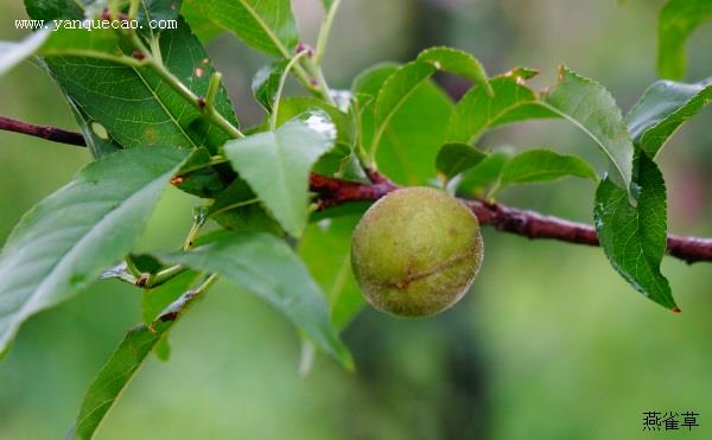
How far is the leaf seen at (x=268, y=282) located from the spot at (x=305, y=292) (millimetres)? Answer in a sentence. The distance of the leaf seen at (x=268, y=282) from the spot at (x=305, y=292) is about 10 millimeters.
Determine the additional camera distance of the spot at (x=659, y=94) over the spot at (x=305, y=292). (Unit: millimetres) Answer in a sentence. Behind the spot at (x=305, y=292), at a greater camera distance, sits the spot at (x=659, y=94), by 98 millimeters.
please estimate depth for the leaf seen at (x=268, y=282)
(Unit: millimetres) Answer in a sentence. The camera sees the leaf seen at (x=268, y=282) at a depth of 313 millimeters.
